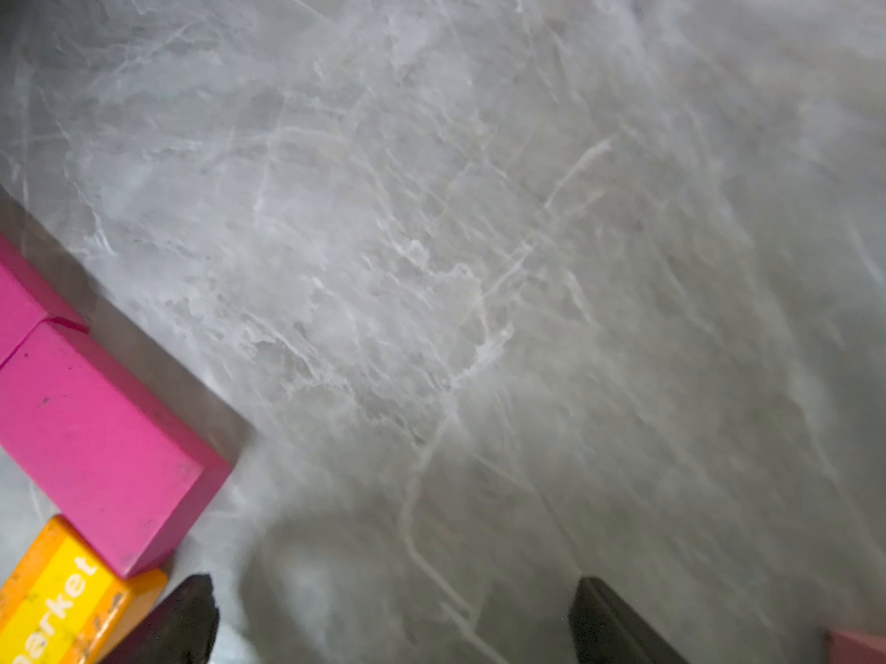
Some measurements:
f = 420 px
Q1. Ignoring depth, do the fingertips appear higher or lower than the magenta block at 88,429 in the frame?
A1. lower

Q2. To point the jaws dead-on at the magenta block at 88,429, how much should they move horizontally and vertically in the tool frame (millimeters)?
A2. 75 left, then 28 up

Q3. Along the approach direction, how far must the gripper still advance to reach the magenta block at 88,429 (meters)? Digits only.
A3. 0.022

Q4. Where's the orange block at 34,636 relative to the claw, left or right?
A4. left

